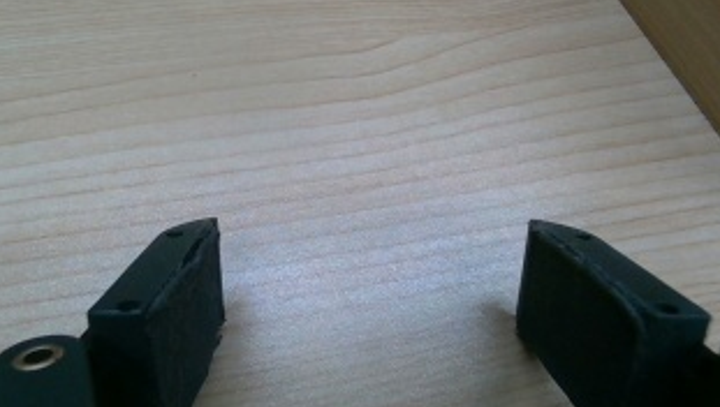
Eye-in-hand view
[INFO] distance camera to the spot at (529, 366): 10.3 centimetres.
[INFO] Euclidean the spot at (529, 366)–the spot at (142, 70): 12.7 centimetres.
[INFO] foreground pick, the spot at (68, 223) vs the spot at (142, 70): The spot at (68, 223).
